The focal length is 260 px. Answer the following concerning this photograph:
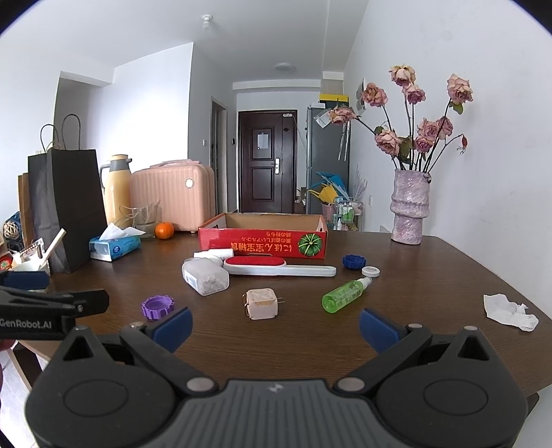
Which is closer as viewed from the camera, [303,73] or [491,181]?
[491,181]

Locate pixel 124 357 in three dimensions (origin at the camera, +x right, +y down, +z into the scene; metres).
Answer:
(-0.055, 0.039, 0.074)

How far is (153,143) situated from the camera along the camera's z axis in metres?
2.800

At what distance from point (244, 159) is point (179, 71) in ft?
8.320

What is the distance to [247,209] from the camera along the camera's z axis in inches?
205.59

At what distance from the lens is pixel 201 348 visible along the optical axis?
308 mm

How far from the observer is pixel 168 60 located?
7.970 feet

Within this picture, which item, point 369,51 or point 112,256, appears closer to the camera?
point 112,256

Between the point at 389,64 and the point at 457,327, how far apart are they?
1700 mm

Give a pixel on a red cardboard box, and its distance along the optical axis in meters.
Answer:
[262,243], 0.631 meters

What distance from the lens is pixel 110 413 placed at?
0.124ft

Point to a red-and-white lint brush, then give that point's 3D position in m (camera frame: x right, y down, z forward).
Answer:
(279, 267), at (0.004, 0.038, 0.514)

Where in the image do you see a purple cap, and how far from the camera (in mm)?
(157,306), 382 mm

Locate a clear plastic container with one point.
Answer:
[206, 280]

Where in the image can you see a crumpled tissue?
(511, 312)

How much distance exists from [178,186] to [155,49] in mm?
3120

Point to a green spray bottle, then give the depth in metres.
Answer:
[345, 295], 0.401 metres

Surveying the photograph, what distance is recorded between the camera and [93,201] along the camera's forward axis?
2.043 feet

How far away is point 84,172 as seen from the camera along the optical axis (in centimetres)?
57.3

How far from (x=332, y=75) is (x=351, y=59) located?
2.909ft

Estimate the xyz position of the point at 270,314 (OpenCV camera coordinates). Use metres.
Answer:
(-0.010, 0.100, 0.381)

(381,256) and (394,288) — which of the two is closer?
(394,288)

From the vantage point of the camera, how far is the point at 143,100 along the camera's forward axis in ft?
8.612
